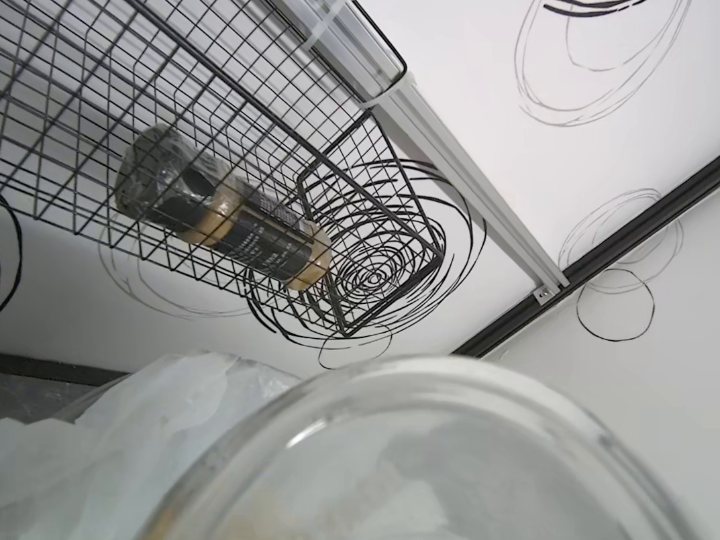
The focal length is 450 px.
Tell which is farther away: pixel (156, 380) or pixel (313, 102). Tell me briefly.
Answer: Seen from the camera, of pixel (156, 380) and pixel (313, 102) the further one is pixel (313, 102).
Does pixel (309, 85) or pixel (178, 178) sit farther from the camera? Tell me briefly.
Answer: Measured from the camera, the farther of pixel (309, 85) and pixel (178, 178) is pixel (309, 85).
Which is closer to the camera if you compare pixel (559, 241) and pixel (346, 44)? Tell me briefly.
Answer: Measured from the camera, the closer of pixel (559, 241) and pixel (346, 44) is pixel (346, 44).
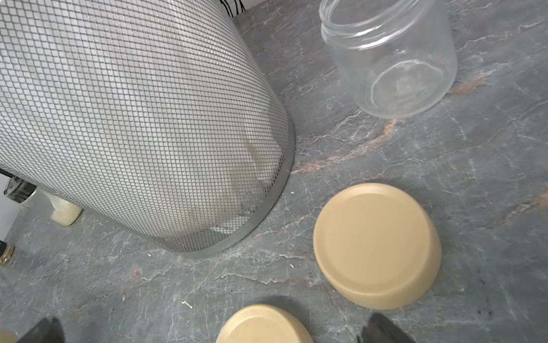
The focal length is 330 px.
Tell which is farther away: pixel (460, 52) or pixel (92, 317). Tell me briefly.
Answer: Seen from the camera, of pixel (460, 52) and pixel (92, 317) the further one is pixel (92, 317).
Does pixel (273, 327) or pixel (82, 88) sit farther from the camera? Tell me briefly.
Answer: Measured from the camera, the farther of pixel (273, 327) and pixel (82, 88) is pixel (273, 327).
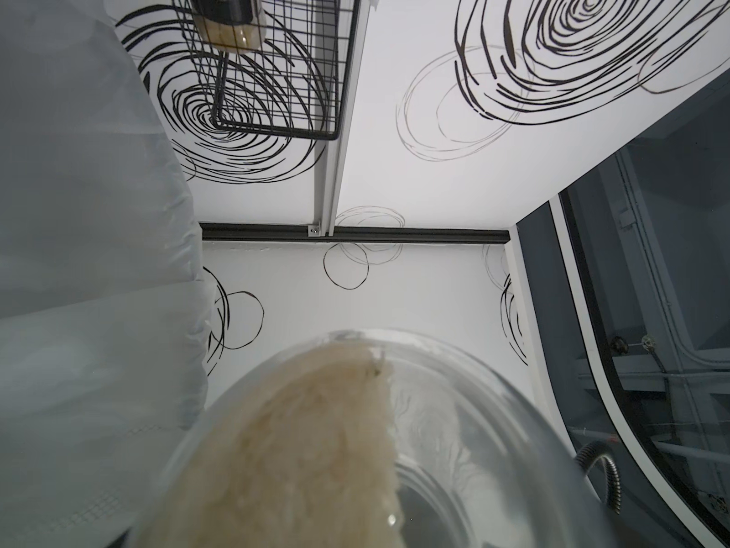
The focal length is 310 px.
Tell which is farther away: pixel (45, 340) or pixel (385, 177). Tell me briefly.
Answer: Seen from the camera, of pixel (45, 340) and pixel (385, 177) the further one is pixel (385, 177).
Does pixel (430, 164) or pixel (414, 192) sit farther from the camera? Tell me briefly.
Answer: Measured from the camera, the farther of pixel (430, 164) and pixel (414, 192) is pixel (414, 192).
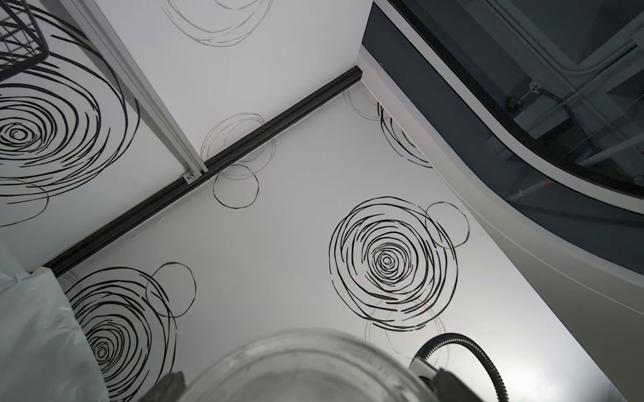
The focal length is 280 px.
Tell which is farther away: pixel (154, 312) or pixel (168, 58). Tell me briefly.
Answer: Seen from the camera, of pixel (154, 312) and pixel (168, 58) the further one is pixel (154, 312).
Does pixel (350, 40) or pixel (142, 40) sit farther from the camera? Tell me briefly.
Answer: Measured from the camera, the farther of pixel (350, 40) and pixel (142, 40) is pixel (350, 40).
